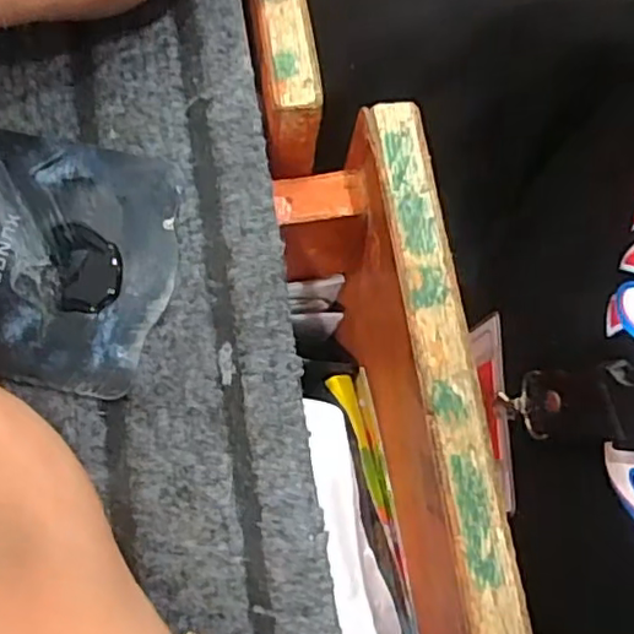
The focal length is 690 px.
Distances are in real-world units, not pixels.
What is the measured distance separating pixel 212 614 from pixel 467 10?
0.382 metres

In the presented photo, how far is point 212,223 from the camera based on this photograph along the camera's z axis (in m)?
0.214

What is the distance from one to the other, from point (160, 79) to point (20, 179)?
0.186ft

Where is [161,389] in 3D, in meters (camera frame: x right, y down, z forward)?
(-0.046, 0.021, 0.198)

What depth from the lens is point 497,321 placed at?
13.89 inches

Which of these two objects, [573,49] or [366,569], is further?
[573,49]

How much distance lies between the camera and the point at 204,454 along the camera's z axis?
19.5cm

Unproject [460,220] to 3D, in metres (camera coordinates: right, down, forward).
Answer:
(0.076, -0.053, 0.392)

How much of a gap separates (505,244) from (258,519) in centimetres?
23.8

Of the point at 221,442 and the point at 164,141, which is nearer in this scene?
the point at 221,442

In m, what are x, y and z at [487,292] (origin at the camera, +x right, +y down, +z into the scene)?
(0.085, -0.012, 0.366)

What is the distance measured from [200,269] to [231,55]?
0.249ft

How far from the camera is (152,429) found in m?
0.195

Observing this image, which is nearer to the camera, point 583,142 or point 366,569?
point 366,569

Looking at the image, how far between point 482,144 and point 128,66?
0.776ft

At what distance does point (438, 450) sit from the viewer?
208 mm

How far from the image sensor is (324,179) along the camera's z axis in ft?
0.823

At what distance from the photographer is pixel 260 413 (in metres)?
0.200

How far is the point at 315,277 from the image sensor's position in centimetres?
30.4

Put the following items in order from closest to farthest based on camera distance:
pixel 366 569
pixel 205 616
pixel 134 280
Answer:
pixel 205 616, pixel 134 280, pixel 366 569

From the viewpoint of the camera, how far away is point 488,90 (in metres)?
0.412

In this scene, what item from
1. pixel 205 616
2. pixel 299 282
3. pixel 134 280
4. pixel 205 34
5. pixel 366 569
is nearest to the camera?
pixel 205 616

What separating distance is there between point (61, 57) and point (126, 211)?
61 millimetres
